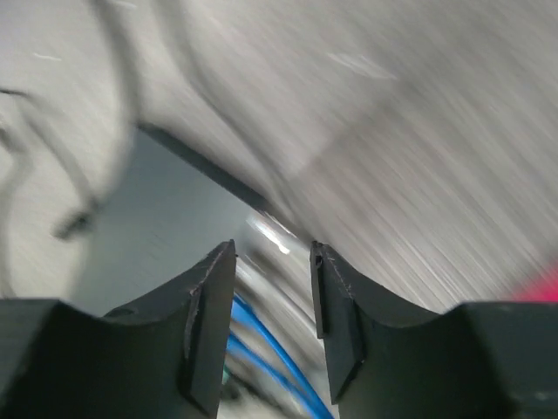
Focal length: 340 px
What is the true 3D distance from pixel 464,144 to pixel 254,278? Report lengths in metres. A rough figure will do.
around 0.15m
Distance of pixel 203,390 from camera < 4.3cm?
no
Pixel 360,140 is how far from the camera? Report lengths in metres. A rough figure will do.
around 0.20m
